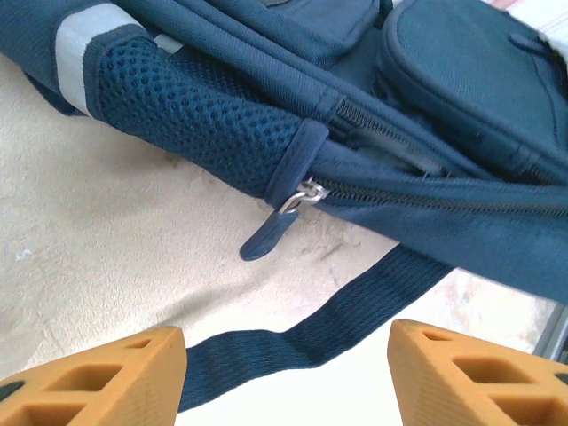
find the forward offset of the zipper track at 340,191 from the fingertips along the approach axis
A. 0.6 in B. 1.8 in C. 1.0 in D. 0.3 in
B
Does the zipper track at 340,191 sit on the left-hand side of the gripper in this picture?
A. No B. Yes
A
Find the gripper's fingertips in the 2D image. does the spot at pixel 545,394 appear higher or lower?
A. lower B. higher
A
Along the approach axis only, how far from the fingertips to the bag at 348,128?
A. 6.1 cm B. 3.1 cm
A
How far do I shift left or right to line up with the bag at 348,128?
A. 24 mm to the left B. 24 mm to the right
B
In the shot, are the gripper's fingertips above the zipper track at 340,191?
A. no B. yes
A
